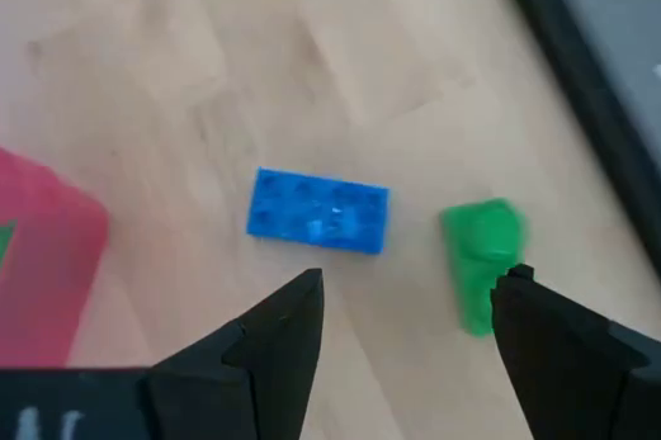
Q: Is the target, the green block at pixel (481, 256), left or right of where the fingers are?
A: Right.
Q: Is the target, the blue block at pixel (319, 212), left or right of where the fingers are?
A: Left.
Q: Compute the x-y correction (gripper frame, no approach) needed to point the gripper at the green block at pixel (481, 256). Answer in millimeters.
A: Right by 42 mm and down by 27 mm.
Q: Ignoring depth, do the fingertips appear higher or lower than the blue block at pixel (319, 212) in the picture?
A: Lower.
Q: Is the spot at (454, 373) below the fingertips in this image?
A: Yes.
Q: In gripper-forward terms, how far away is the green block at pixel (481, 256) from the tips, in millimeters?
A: Approx. 70 mm.
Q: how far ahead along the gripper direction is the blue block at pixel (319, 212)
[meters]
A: Approx. 0.082 m.
